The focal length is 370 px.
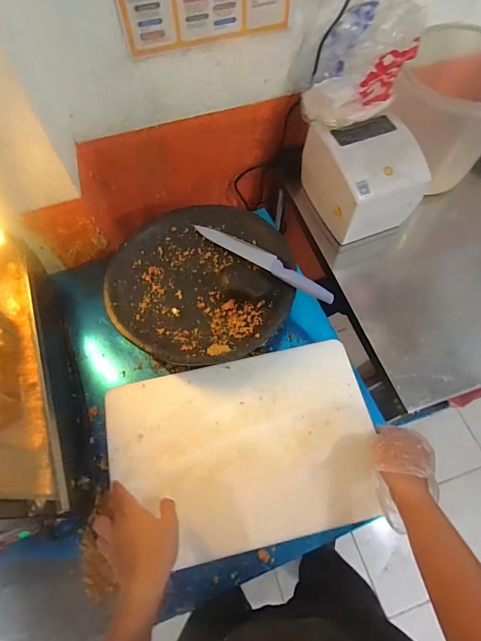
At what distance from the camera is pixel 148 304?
2.297 feet

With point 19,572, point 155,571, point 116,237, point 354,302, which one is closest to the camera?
point 155,571

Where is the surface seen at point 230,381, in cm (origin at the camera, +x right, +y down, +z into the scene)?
(-1.9, 11.4, 67.6)

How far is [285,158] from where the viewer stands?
884 millimetres

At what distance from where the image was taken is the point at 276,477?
60.2 cm

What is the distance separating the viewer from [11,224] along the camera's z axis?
66.1 centimetres

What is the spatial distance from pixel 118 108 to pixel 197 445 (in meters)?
0.651

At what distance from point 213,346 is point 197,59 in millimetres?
529

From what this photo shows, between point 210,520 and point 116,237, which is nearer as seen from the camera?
point 210,520

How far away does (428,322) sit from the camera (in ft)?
4.543

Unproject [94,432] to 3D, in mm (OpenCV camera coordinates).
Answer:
(-258, 197, 644)

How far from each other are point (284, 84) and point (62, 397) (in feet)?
2.492

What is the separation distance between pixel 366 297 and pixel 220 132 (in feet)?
2.859

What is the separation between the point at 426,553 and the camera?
44.0cm

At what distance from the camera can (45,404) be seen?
53.7 cm

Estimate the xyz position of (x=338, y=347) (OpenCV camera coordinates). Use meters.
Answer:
(0.186, 0.052, 0.695)

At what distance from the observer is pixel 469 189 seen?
3.442ft

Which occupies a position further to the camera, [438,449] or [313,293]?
[438,449]

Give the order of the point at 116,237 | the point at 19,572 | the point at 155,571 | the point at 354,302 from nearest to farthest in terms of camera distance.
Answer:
1. the point at 155,571
2. the point at 19,572
3. the point at 116,237
4. the point at 354,302

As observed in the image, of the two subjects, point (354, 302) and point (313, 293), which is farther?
point (354, 302)

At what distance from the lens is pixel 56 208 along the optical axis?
2.202 feet

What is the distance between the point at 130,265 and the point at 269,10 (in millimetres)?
516

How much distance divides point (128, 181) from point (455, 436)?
1531 millimetres
